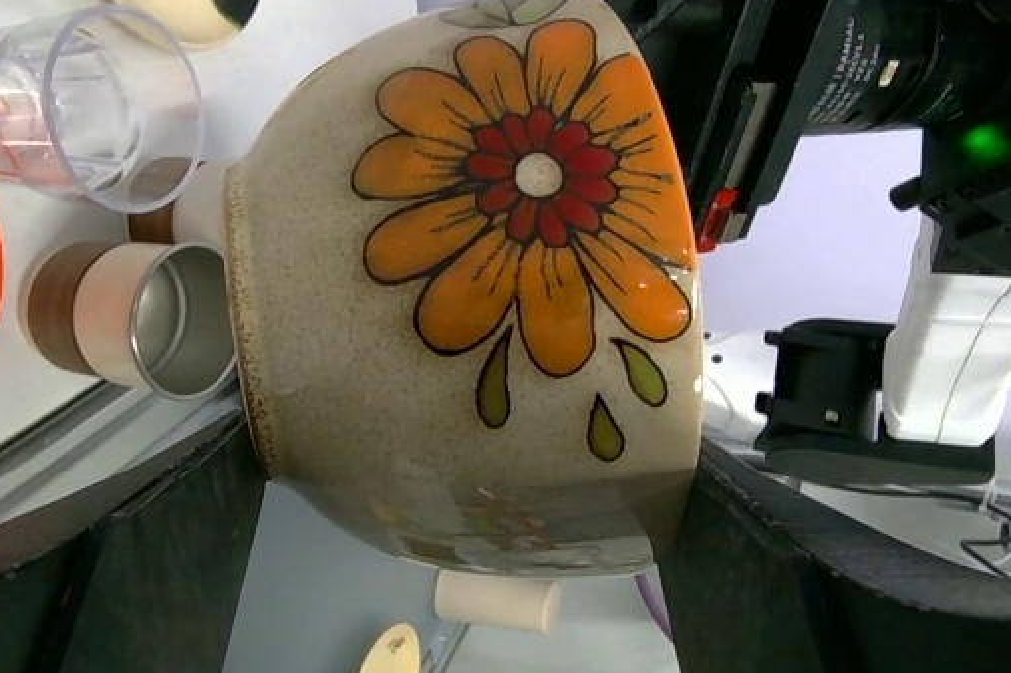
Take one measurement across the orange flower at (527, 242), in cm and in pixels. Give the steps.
True size ~ 5.2 cm
Edge pixels: (486, 36), (555, 377)
Size in the image = sqrt((555 - 486)**2 + (377 - 36)**2) = 348 px
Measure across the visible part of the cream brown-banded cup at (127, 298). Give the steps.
True size ~ 6.8 cm
Edge pixels: (126, 385), (129, 244)
Size in the image = sqrt((129 - 126)**2 + (385 - 244)**2) = 141 px
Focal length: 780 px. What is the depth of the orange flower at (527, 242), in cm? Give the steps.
Distance from the camera = focal length * true size / size in the image = 780 * 5.2 / 348 = 11.7 cm
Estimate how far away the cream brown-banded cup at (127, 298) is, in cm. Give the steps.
Distance from the camera = focal length * true size / size in the image = 780 * 6.8 / 141 = 37.6 cm
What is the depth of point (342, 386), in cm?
11.1
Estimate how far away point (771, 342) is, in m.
0.491
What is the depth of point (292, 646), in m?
0.630
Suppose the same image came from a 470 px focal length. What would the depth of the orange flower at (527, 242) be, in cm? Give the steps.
Distance from the camera = focal length * true size / size in the image = 470 * 5.2 / 348 = 7.0 cm
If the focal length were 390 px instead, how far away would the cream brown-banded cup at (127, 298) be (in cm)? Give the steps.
Distance from the camera = focal length * true size / size in the image = 390 * 6.8 / 141 = 18.8 cm
